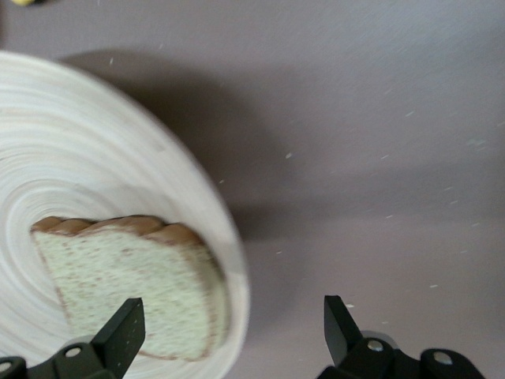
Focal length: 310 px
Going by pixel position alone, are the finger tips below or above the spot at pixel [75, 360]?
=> above
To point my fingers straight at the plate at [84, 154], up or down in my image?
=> up
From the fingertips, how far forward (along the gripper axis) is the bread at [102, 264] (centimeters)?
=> around 6.2 cm
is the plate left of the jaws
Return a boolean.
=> true
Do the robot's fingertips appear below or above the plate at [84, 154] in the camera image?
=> below
